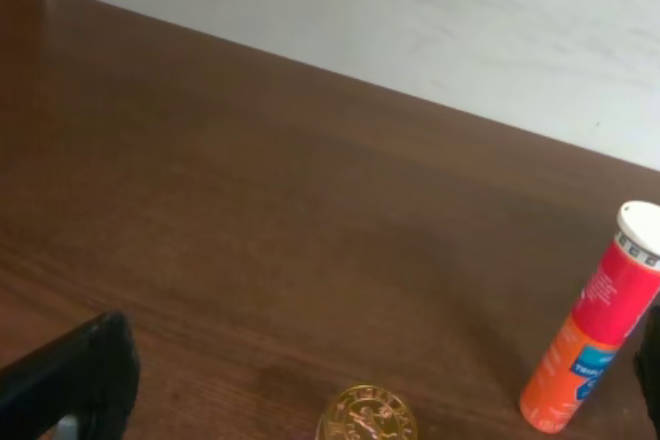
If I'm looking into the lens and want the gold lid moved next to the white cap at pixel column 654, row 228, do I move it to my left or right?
Left
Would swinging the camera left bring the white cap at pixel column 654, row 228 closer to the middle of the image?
No
